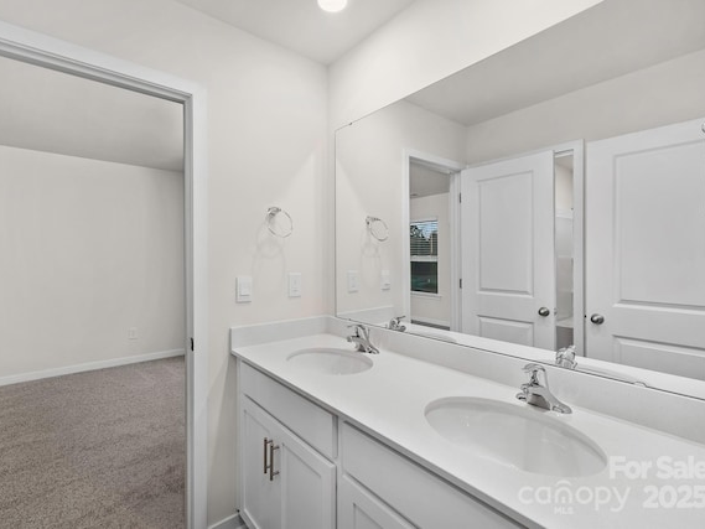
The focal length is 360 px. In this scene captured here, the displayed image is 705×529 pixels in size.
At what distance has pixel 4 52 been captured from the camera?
3.88 ft

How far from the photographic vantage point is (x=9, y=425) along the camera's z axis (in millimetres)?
2540

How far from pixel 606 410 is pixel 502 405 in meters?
0.26

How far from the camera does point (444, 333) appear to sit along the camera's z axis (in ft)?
4.90

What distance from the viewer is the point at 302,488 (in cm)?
118

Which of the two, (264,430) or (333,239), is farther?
(333,239)

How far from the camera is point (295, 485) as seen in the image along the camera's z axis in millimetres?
1221

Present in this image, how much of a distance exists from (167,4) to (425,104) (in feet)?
3.83

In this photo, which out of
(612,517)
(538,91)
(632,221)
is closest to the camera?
(612,517)

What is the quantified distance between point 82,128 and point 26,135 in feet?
1.92

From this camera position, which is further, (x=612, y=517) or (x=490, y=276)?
(x=490, y=276)

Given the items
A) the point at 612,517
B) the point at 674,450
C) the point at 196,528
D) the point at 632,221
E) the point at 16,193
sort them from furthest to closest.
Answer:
the point at 16,193, the point at 196,528, the point at 632,221, the point at 674,450, the point at 612,517

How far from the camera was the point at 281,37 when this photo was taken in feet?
5.82

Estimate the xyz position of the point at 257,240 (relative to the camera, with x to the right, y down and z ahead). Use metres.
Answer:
(-0.48, -0.12, 1.76)

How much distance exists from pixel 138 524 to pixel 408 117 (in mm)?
2263

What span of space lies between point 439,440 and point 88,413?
3.12 m

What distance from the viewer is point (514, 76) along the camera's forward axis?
4.17 ft

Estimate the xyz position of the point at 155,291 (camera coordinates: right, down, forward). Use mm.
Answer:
(-2403, 331, 4275)

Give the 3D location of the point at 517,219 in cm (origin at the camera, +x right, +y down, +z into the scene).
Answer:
(58, -16, 128)

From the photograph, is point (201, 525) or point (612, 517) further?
point (201, 525)

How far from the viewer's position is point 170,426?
2.59m

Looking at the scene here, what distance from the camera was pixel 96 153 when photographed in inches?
142

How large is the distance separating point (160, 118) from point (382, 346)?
8.83ft
